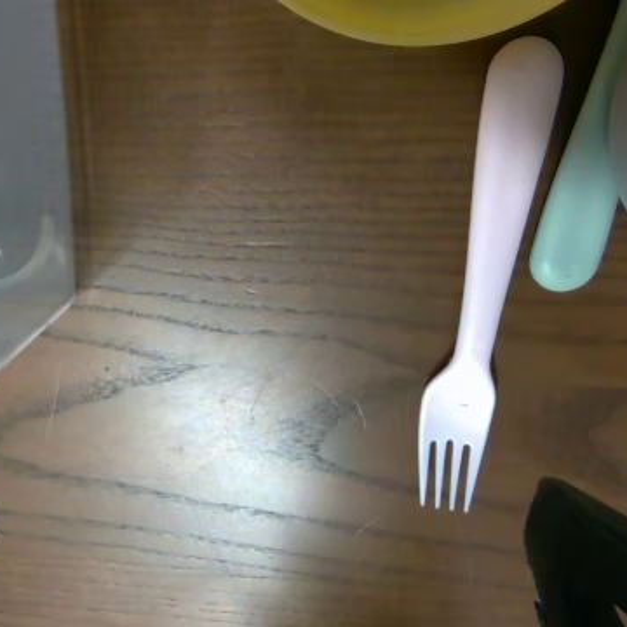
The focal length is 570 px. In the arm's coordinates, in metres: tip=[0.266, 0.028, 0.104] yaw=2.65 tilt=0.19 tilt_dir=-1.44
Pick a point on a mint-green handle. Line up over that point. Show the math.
Mint-green handle: pixel (577, 216)
Spot straight below the gripper: (287, 319)
Offset right in the image ≈ 0.091 m
Offset up in the image ≈ 0.041 m
Image right, in the arm's axes = (cos(yaw), sin(yaw)) = (cos(2.65), sin(2.65)) = (-0.882, 0.472)
Image up, in the arm's axes = (-sin(yaw), cos(yaw)) = (-0.472, -0.882)
Move = offset right · image right + offset up · image up = 0.091 · (-0.882, 0.472) + 0.041 · (-0.472, -0.882) = (-0.100, 0.007) m
New position = tip + move = (0.266, 0.028) + (-0.100, 0.007) = (0.166, 0.035) m
Distance to move = √((-0.100)² + 0.007²) = 0.100 m
Lined up to begin with (within 0.02 m)? 0.100 ≥ 0.02, so no
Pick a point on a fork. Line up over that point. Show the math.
Fork: pixel (526, 67)
Spot straight below the gripper: (287, 319)
Offset right in the image ≈ 0.070 m
Offset up in the image ≈ 0.084 m
Image right, in the arm's axes = (cos(yaw), sin(yaw)) = (cos(2.65), sin(2.65)) = (-0.882, 0.472)
Image up, in the arm's axes = (-sin(yaw), cos(yaw)) = (-0.472, -0.882)
Move = offset right · image right + offset up · image up = 0.070 · (-0.882, 0.472) + 0.084 · (-0.472, -0.882) = (-0.101, -0.041) m
New position = tip + move = (0.266, 0.028) + (-0.101, -0.041) = (0.165, -0.013) m
Distance to move = √((-0.101)² + (-0.041)²) = 0.109 m
Lined up to begin with (within 0.02 m)? 0.109 ≥ 0.02, so no
